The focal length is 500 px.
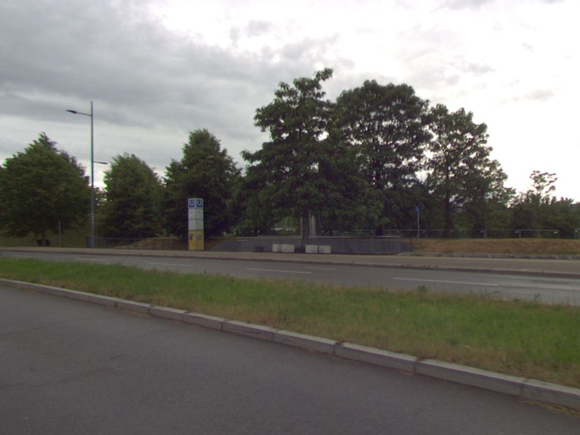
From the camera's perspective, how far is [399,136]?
41.8m

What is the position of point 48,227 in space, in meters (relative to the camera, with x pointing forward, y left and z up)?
(47.09, 21.03, -0.87)

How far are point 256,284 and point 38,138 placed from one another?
51.5 m

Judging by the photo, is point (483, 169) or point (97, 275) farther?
point (483, 169)

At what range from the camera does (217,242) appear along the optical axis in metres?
39.5

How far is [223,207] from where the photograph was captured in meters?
39.0

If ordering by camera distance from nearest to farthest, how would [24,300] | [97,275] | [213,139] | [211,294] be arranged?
1. [211,294]
2. [24,300]
3. [97,275]
4. [213,139]

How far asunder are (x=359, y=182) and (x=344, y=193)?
110cm

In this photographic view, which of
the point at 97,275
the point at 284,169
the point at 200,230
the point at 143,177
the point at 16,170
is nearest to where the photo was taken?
the point at 97,275

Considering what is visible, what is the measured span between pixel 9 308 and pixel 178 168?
103 feet

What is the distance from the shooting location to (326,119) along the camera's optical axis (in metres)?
32.2

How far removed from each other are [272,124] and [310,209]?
6.18m

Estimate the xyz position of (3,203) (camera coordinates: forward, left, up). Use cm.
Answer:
(4550, 2385, 117)

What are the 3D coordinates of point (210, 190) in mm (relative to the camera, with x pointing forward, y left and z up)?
(38528, 5827, 1915)

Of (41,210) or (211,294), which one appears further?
(41,210)

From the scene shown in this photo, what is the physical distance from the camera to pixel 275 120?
1312 inches

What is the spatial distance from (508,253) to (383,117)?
18973mm

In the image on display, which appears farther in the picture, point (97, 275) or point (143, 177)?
point (143, 177)

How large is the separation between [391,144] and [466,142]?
6.49 m

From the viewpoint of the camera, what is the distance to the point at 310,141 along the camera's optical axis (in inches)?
1223

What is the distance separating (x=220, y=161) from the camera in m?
39.4

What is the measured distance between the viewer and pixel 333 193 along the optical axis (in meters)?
28.9

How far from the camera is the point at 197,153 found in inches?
1559
